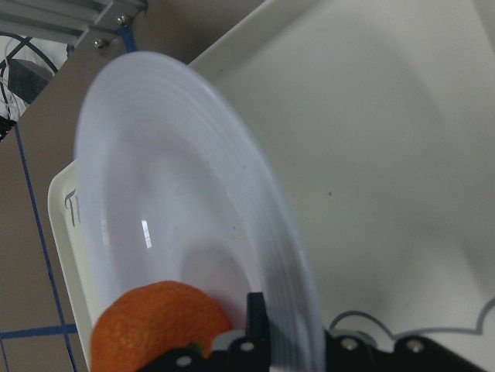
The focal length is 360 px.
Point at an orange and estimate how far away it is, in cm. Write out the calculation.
Pixel: (157, 318)
Endpoints: (91, 338), (223, 311)
Apparent span = √((223 − 91)² + (338 − 311)²) = 135 px
Actual span ≈ 6.3 cm
Depth = focal length × actual span ÷ apparent span = 360 × 6.3 ÷ 135 = 16.8 cm
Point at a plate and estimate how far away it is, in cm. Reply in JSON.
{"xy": [182, 203], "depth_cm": 20.5}
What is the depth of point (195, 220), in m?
0.203
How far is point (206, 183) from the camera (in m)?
0.183
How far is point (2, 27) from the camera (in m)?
0.214
